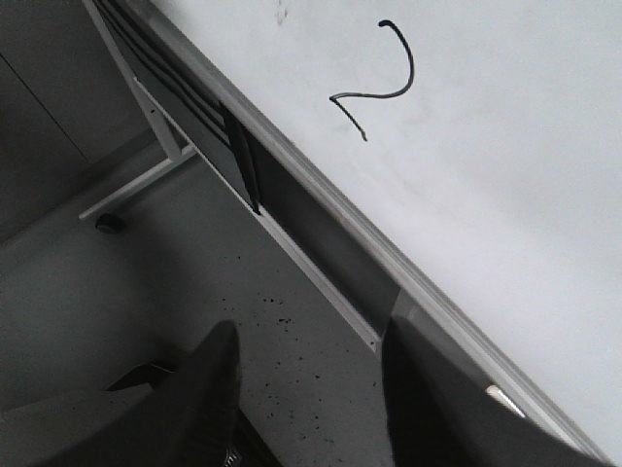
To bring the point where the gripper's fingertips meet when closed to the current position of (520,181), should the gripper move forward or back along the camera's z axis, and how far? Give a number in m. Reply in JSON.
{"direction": "forward", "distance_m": 0.138}

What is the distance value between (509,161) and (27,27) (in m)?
0.957

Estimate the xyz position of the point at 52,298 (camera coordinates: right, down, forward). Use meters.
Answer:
(-0.654, 0.186, 1.199)

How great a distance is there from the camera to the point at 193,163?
130.3cm

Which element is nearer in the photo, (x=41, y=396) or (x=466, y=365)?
(x=466, y=365)

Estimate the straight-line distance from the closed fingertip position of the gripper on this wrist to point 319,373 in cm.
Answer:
100.8

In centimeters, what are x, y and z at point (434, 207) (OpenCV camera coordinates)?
(7.5, -1.0, 29.6)

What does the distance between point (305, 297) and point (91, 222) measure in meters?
0.613

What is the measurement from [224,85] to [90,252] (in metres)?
1.003

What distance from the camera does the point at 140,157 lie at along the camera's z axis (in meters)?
1.294

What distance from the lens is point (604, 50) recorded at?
0.213 meters

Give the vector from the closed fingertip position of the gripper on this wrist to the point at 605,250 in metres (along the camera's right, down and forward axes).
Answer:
(0.142, -0.019, 0.118)

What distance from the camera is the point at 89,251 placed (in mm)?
1245

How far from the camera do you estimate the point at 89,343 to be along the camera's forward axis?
114.2 centimetres

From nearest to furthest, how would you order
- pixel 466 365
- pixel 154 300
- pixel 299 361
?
pixel 466 365 → pixel 299 361 → pixel 154 300

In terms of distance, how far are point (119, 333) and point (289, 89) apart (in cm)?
98.3

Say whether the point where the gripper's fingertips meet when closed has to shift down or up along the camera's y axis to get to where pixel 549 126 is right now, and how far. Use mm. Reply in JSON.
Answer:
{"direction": "up", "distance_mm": 80}

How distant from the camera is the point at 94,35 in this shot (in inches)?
38.36

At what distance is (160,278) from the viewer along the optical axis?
1198mm

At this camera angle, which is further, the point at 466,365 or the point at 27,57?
the point at 27,57

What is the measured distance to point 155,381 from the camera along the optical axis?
0.970 meters

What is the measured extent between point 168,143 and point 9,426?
755 mm

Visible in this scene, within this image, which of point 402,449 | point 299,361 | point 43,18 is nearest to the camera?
point 402,449

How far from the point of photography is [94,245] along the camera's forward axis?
4.102 ft

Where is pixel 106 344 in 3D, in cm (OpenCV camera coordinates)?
(-49.4, 28.8, 113.8)

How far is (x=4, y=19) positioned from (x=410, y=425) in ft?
3.408
